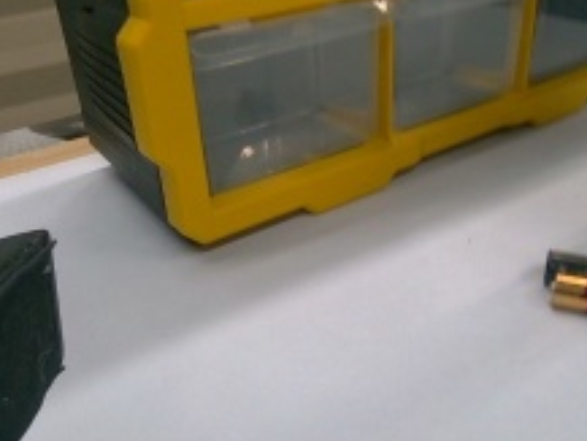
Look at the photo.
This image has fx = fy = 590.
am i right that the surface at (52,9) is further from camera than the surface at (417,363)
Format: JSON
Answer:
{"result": true}
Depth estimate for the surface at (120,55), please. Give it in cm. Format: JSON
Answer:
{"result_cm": 24.3}
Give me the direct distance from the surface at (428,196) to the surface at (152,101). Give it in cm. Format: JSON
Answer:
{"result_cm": 16.7}
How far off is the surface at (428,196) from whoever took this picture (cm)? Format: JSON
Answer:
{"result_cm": 33.5}
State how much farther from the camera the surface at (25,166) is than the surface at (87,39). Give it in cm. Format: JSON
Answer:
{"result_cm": 14.5}
